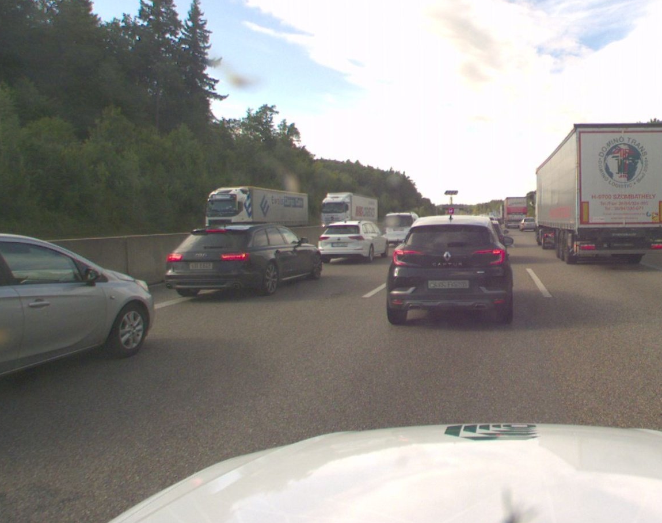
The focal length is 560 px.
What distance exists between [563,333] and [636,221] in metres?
8.59

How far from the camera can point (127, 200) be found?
56533mm

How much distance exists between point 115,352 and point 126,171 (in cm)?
5395

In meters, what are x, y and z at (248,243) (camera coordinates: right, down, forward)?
(-1.41, -0.38, 11.60)

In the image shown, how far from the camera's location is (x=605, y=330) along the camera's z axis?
22.2ft

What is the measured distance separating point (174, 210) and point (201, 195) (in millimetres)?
5097

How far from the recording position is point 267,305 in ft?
35.1

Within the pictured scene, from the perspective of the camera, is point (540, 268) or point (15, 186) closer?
point (540, 268)

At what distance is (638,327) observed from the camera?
22.5 ft

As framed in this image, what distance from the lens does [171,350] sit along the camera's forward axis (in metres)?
7.62

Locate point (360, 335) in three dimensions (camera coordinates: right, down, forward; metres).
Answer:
(0.46, 0.93, 7.42)

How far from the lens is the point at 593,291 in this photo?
1028 centimetres

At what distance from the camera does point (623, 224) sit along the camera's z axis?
13.3 meters

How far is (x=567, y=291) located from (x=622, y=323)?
354 cm

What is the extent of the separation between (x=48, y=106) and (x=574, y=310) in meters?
73.4

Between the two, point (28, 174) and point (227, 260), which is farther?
point (28, 174)

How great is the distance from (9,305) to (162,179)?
198 ft

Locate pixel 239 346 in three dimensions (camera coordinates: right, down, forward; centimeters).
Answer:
(-96, 98, 729)

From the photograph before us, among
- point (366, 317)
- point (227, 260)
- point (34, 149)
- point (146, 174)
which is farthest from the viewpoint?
point (146, 174)

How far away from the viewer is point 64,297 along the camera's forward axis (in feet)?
20.7

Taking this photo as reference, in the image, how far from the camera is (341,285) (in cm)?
1324

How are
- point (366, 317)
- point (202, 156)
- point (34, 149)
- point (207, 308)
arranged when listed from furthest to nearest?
1. point (202, 156)
2. point (34, 149)
3. point (207, 308)
4. point (366, 317)
